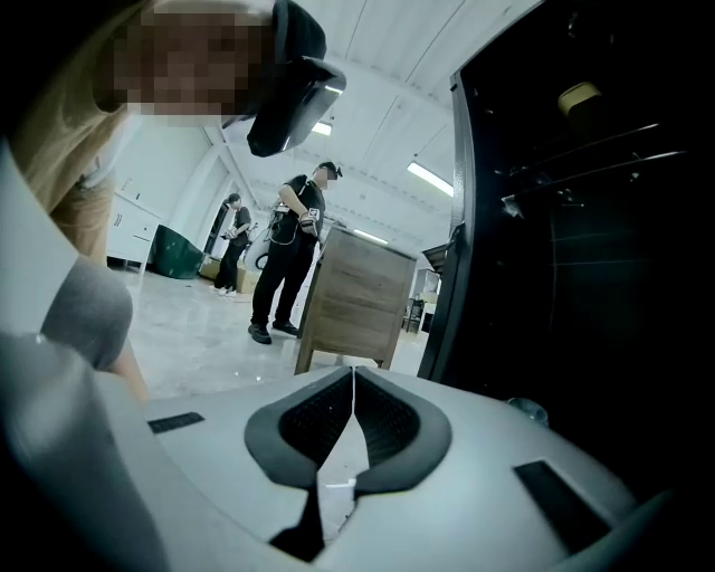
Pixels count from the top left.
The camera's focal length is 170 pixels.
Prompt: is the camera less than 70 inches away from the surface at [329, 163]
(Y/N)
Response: Y

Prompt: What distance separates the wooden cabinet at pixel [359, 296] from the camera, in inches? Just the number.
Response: 28.1

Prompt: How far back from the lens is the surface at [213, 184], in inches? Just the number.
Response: 106.0

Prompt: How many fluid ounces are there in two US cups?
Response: 16 fluid ounces

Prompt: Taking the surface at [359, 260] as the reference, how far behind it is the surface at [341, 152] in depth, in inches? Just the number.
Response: 69.2

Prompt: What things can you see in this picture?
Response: People, gripper jaws, wooden furniture, ceiling lights, a green bin

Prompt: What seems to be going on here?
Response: It's hard to tell the exact task, but people seem to be working with handheld or robotic equipment in a large white room.

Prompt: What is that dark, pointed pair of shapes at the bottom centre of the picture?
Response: It looks like the black-edged jaws of a gripper, almost closed together at the tips.

